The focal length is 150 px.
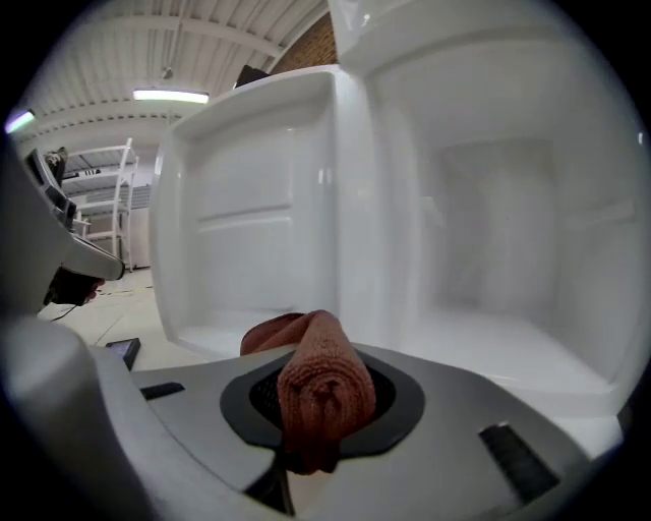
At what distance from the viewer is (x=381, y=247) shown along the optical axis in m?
0.123

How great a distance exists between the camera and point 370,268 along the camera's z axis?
0.384 ft

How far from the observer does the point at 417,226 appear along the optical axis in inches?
5.53

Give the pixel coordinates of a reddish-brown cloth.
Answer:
[320,387]

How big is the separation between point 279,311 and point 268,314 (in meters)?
0.017

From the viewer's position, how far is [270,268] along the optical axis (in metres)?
0.166

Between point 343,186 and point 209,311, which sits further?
point 209,311

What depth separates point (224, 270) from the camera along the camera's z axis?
17.6cm

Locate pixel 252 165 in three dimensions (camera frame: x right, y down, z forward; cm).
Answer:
(-9.0, -11.6, 15.9)

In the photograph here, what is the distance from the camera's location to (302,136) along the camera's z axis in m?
0.148

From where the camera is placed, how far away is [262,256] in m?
0.167

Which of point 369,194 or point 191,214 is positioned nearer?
point 369,194

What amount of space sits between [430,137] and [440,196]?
0.288ft

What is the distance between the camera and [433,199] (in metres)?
0.159

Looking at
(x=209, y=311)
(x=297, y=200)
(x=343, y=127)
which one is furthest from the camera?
(x=209, y=311)

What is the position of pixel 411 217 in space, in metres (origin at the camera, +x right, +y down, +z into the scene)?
(0.081, -0.041, 0.134)

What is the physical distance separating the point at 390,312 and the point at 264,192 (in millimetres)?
185

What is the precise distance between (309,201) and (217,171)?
144 mm
